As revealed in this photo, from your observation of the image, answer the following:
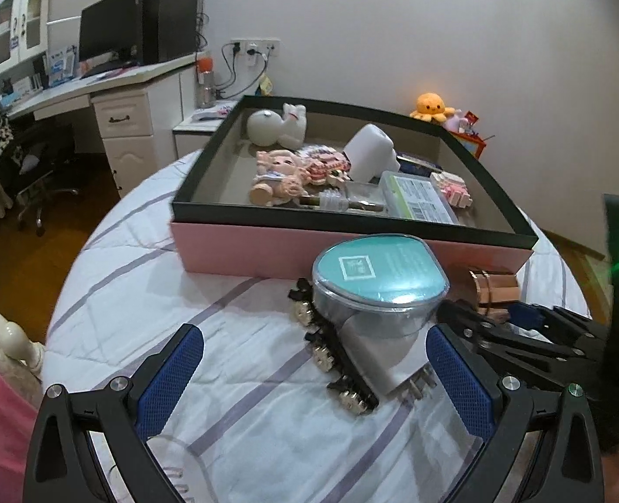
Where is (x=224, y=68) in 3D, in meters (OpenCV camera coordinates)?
(-0.422, -0.906, 1.062)

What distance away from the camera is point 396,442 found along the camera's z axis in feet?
0.373

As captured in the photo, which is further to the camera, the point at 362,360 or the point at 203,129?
the point at 203,129

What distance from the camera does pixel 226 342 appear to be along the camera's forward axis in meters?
0.145

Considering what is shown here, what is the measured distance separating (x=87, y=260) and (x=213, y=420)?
0.161 m

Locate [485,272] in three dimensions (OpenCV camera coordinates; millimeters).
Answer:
(122, 15, 158)

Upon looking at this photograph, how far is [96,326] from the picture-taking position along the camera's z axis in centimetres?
13.1

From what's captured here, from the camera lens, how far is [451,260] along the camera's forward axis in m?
0.173

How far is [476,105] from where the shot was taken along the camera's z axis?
1049 mm

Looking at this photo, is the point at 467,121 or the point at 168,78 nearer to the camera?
the point at 168,78

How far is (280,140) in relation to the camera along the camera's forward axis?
0.288 meters

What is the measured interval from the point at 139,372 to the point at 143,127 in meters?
1.057

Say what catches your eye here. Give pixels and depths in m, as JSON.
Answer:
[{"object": "black hair clip", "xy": [332, 354], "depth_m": 0.140}, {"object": "desk", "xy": [113, 87], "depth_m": 0.668}, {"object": "teal-lidded container", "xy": [378, 284], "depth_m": 0.123}, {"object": "round bed", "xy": [249, 380], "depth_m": 0.131}, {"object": "white charger", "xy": [384, 363], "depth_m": 0.130}]

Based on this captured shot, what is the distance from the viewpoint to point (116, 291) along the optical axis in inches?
5.95

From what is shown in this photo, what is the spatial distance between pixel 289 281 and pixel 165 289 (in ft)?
0.280

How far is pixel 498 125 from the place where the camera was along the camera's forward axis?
3.576 feet

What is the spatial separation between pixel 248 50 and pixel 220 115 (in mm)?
380

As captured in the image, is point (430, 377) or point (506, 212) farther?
point (506, 212)
